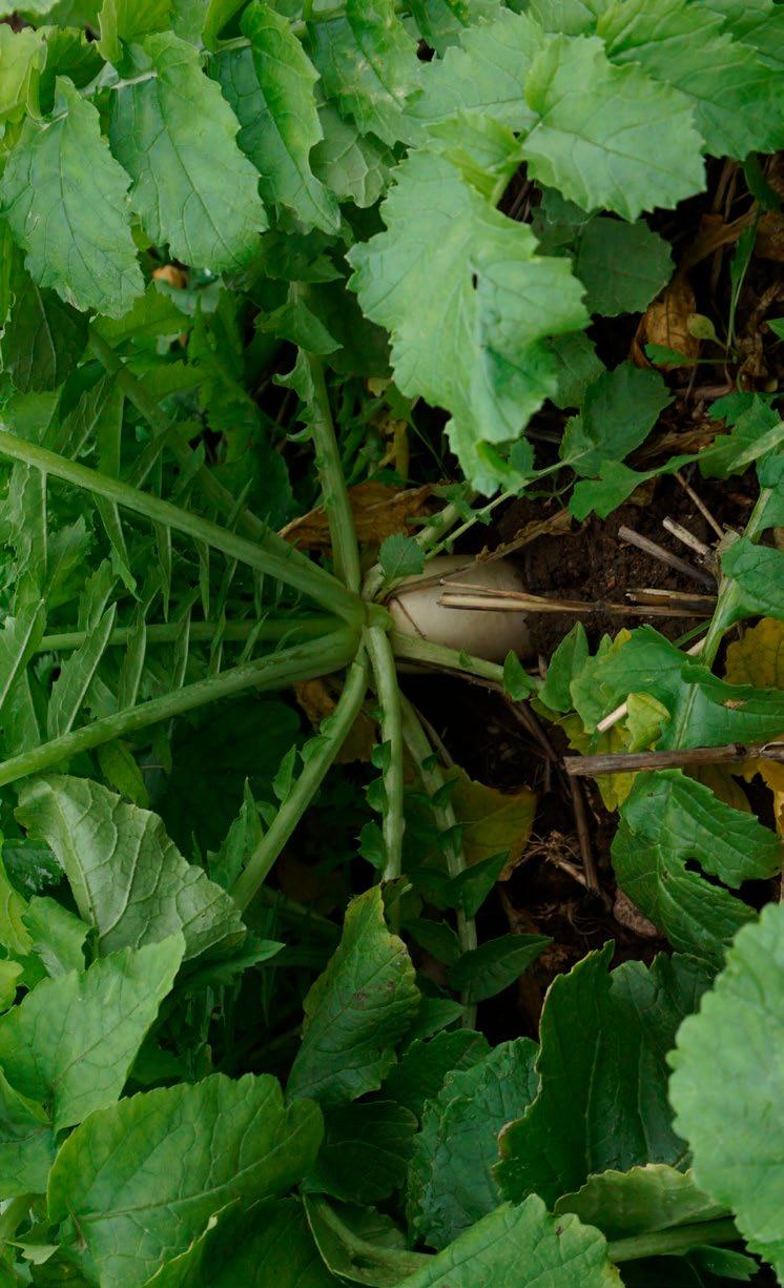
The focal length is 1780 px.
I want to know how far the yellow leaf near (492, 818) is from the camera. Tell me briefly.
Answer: Looking through the camera, the yellow leaf near (492, 818) is about 106.4 centimetres away.
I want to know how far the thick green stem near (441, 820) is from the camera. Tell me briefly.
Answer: Looking through the camera, the thick green stem near (441, 820) is about 103.6 centimetres away.
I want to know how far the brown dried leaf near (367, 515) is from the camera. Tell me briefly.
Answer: Looking through the camera, the brown dried leaf near (367, 515) is about 111.4 centimetres away.
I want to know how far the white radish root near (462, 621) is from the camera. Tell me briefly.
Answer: Looking through the camera, the white radish root near (462, 621) is about 106.8 centimetres away.
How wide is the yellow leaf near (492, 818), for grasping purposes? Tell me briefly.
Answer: The span of the yellow leaf near (492, 818) from edge to edge is 5.2 centimetres.
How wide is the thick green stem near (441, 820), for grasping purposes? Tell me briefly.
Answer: The true width of the thick green stem near (441, 820) is 1.2 centimetres.
